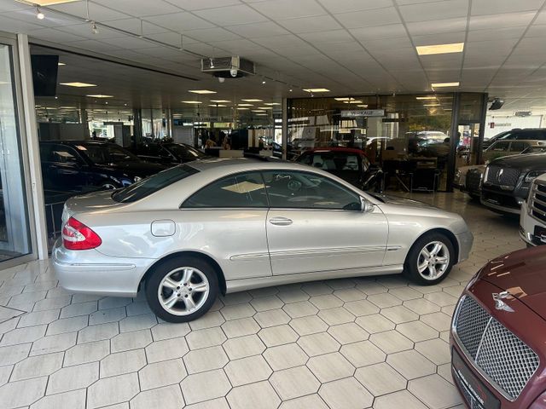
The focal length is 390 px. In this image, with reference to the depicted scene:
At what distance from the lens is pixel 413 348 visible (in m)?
2.93

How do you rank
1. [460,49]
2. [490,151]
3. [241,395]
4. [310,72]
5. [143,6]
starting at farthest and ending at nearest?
[490,151] > [310,72] > [460,49] > [143,6] > [241,395]

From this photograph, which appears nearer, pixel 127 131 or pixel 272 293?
pixel 272 293

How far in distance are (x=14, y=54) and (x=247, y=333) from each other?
14.3 ft

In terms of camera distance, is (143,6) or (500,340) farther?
(143,6)

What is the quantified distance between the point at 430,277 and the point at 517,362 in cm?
254

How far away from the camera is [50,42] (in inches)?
212

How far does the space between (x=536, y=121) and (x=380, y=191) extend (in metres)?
25.2

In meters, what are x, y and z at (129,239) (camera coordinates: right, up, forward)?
(-1.10, -0.26, 2.99)

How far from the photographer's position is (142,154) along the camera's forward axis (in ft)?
42.5

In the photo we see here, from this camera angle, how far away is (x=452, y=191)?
37.9 feet

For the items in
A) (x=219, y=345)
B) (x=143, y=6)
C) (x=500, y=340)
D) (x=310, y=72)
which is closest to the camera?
(x=500, y=340)

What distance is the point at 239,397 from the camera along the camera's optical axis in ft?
7.79

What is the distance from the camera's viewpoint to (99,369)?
2.65 m

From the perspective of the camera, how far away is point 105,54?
6371mm

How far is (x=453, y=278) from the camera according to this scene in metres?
4.36

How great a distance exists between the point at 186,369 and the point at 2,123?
408 centimetres

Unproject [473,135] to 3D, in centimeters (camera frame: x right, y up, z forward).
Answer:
(599, 208, 1170)

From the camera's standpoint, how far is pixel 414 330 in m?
3.20

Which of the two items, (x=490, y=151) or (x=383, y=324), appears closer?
(x=383, y=324)

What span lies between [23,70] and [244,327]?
410 centimetres

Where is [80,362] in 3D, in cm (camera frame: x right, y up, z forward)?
(-135, -111, 273)

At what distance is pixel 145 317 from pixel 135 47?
162 inches
